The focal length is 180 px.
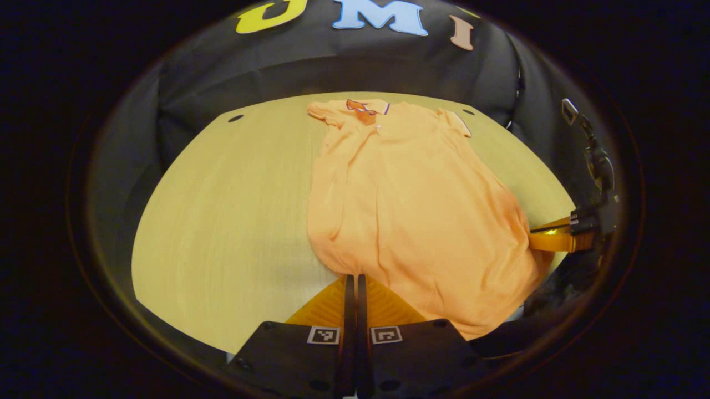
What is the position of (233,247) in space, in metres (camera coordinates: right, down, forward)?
(-0.140, 0.059, 0.164)

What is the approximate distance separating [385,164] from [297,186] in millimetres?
131

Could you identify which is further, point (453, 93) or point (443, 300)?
point (453, 93)

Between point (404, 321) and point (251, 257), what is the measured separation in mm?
162

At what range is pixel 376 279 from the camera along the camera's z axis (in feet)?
0.49

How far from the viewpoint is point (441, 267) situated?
0.505 feet

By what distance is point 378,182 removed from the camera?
0.23 metres

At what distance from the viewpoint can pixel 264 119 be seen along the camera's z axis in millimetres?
392

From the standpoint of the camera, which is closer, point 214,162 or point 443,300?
point 443,300

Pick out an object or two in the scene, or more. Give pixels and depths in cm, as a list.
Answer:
- pale wooden table (222, 221): 18.6 cm
- orange short-sleeved polo shirt (410, 199): 21.2 cm

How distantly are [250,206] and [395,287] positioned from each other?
20.0cm

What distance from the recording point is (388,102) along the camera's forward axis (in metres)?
0.48

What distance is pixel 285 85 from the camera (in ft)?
1.66

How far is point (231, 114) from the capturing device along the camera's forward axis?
470mm

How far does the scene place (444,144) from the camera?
30.4 centimetres

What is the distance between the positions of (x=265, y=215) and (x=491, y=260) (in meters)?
0.28

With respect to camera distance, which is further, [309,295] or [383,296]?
[309,295]

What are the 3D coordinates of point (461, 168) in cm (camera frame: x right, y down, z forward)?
(18.2, -6.8, 25.9)
